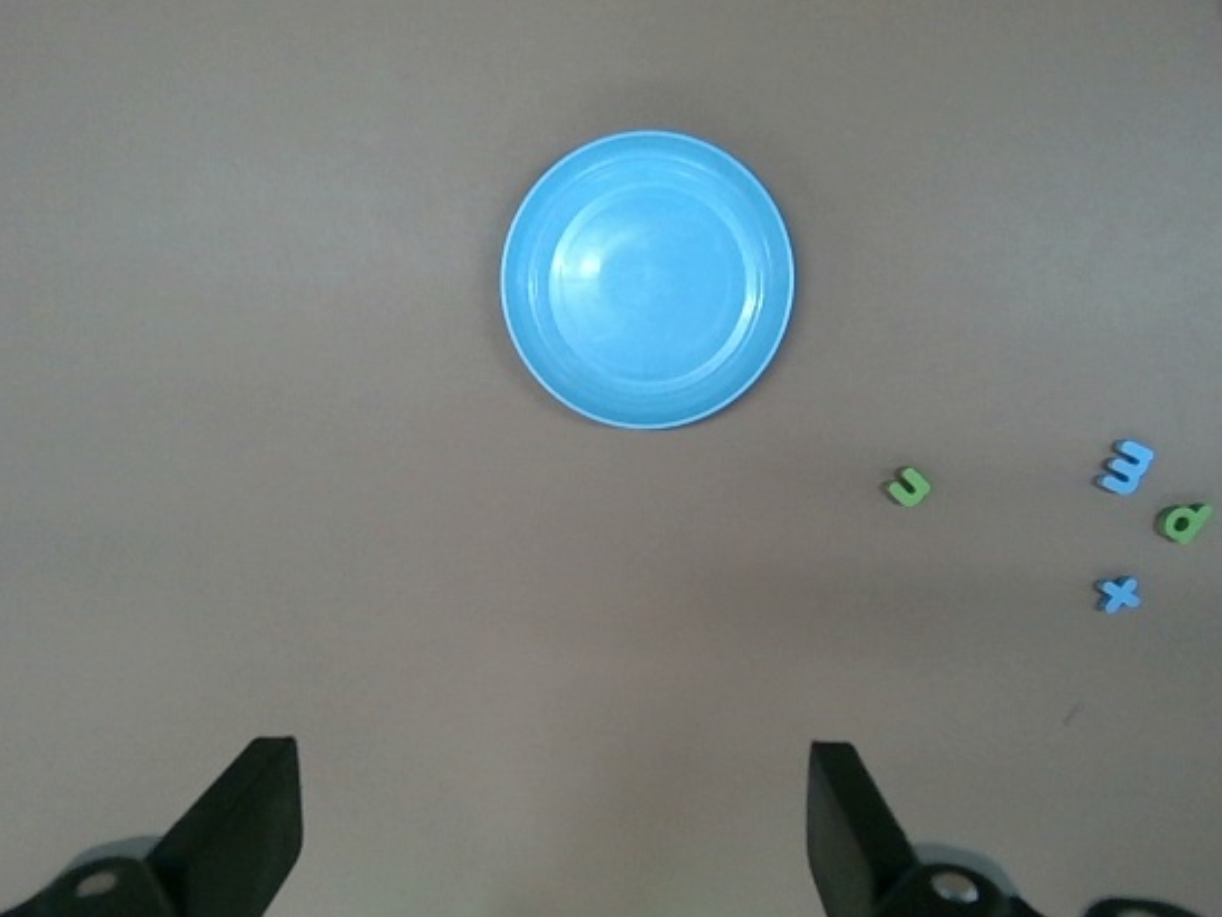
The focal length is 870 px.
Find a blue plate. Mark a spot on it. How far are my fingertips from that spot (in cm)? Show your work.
Where the fingertips would meet: pixel (552, 791), depth ≈ 16.4 cm
Blue plate: pixel (647, 264), depth ≈ 60.3 cm
Ahead = object depth - fingertip depth = 60.3 - 16.4 = 43.9 cm
Right of the fingertips ≈ 3.9 cm
Down from the fingertips ≈ -20.2 cm
Total distance = √(ahead² + right² + down²) = √(43.9² + 3.9² + (-20.2)²) = 48.5 cm
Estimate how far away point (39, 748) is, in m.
0.685
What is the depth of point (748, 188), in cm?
58.0
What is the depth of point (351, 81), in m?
0.599
